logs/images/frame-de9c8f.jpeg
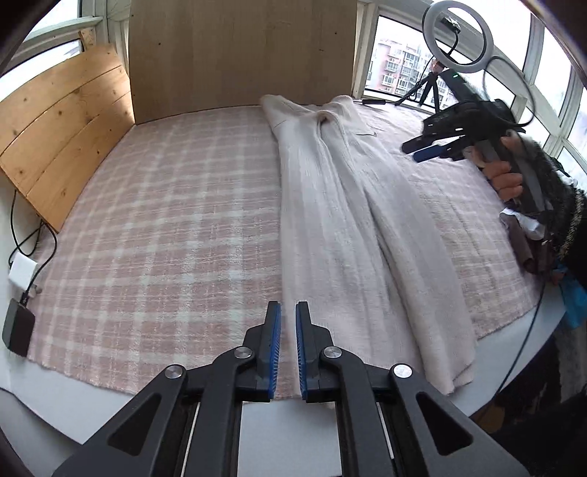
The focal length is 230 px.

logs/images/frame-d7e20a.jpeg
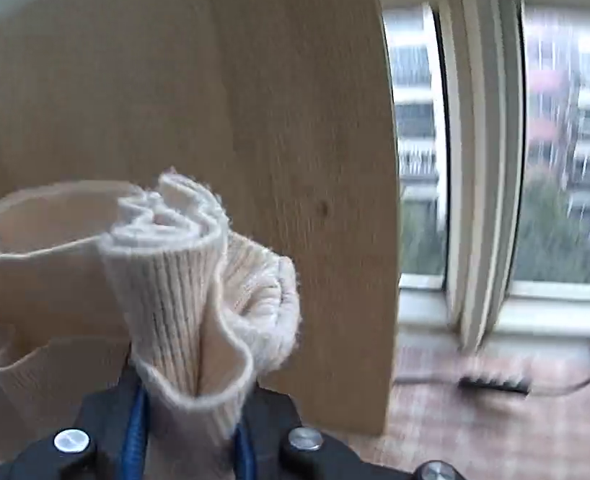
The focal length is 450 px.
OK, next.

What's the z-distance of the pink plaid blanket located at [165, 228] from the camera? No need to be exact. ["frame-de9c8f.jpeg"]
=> Somewhere near 24cm.
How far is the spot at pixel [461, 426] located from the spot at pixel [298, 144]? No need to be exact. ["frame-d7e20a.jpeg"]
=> They're about 28cm apart.
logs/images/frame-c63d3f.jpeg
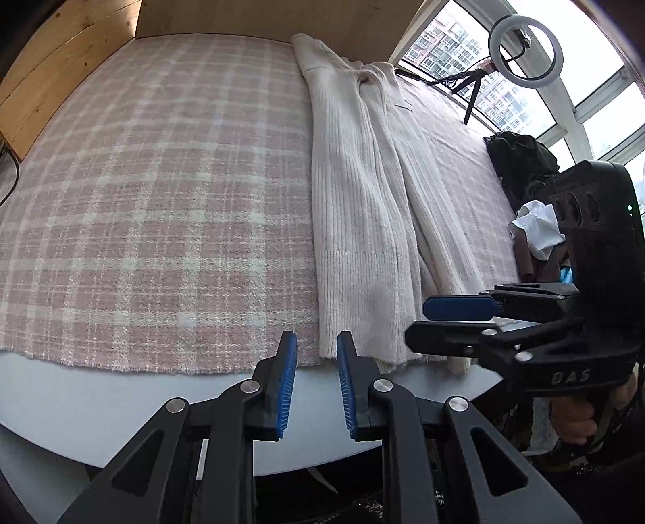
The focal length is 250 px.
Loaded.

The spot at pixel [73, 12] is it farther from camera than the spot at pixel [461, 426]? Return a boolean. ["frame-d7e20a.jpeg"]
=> False
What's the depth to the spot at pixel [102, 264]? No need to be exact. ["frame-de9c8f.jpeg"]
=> It's about 20cm away.
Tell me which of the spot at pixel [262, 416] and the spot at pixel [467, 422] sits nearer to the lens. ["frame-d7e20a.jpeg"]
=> The closer one is the spot at pixel [262, 416].
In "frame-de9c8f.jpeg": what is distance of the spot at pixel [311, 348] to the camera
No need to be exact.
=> Approximately 8cm.
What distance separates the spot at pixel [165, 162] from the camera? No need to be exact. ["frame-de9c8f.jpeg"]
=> It's 32cm away.
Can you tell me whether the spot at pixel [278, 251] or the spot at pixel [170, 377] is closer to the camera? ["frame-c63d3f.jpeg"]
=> The spot at pixel [170, 377], I think.
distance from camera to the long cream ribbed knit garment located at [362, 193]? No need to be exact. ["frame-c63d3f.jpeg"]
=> 20cm.
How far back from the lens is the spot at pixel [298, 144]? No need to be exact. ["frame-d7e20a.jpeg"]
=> 29cm.
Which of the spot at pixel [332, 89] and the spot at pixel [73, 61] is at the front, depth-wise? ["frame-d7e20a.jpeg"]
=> The spot at pixel [332, 89], by the look of it.
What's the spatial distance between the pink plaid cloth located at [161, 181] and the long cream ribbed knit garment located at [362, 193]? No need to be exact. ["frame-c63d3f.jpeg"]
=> About 17cm.
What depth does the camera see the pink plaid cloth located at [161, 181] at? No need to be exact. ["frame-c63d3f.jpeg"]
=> The depth is 17cm.
